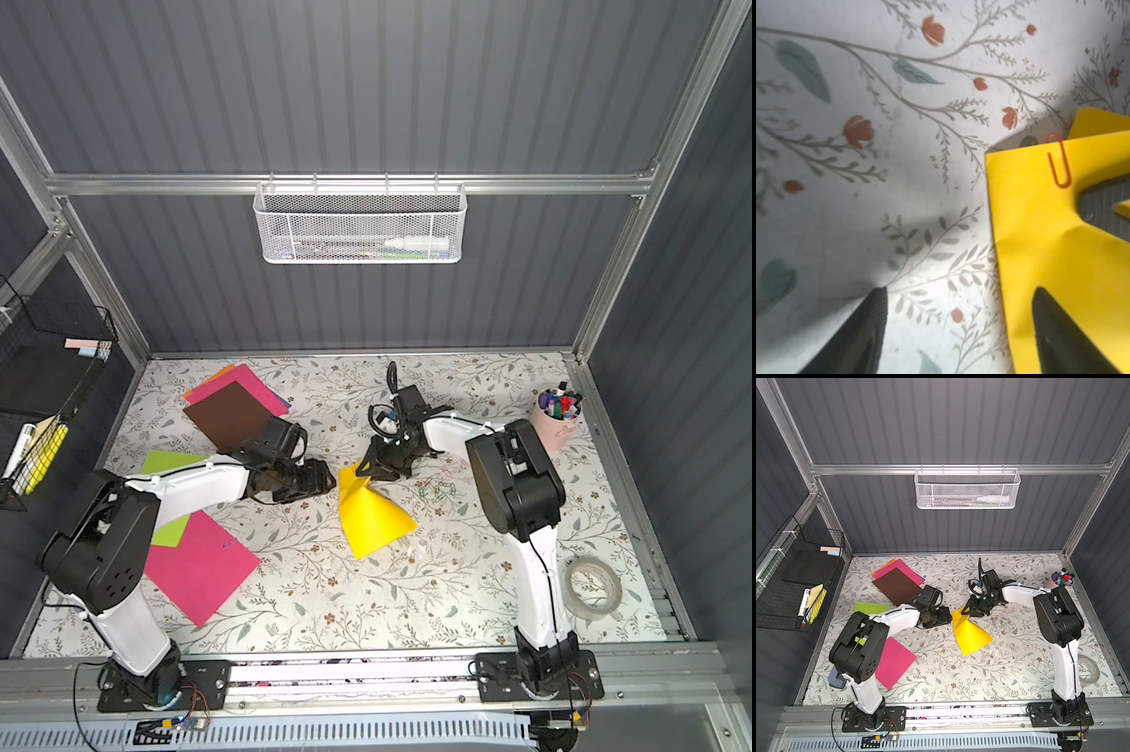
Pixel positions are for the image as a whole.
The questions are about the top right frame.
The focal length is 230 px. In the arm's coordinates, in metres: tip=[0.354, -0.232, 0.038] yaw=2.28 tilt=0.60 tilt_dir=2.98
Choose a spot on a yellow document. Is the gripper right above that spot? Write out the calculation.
Yellow document: at (1090, 276)
Where the gripper would land: (934, 270)
Offset right in the image: about 0.084 m
Offset up in the image: about -0.011 m
Image right, in the arm's axes = (cos(yaw), sin(yaw)) = (cos(2.28), sin(2.28)) = (-0.651, 0.759)
Image up, in the arm's axes = (-sin(yaw), cos(yaw)) = (-0.759, -0.651)
Move = offset right * image right + offset up * image up = 0.084 * (-0.651, 0.759) + (-0.011) * (-0.759, -0.651) = (-0.046, 0.071) m
Target = tip + move = (0.354, -0.232) + (-0.046, 0.071) = (0.308, -0.161) m
Distance to move = sqrt((-0.046)^2 + 0.071^2) = 0.085 m
Lined up (within 0.02 m)? 0.085 >= 0.02, so no
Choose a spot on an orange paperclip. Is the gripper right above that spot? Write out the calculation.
Orange paperclip: at (1060, 163)
Where the gripper would land: (934, 270)
Offset right in the image: about 0.063 m
Offset up in the image: about 0.050 m
Image right, in the arm's axes = (cos(yaw), sin(yaw)) = (cos(2.28), sin(2.28)) = (-0.651, 0.759)
Image up, in the arm's axes = (-sin(yaw), cos(yaw)) = (-0.759, -0.651)
Move = offset right * image right + offset up * image up = 0.063 * (-0.651, 0.759) + 0.050 * (-0.759, -0.651) = (-0.079, 0.015) m
Target = tip + move = (0.354, -0.232) + (-0.079, 0.015) = (0.275, -0.217) m
Distance to move = sqrt((-0.079)^2 + 0.015^2) = 0.080 m
Lined up (within 0.02 m)? 0.080 >= 0.02, so no
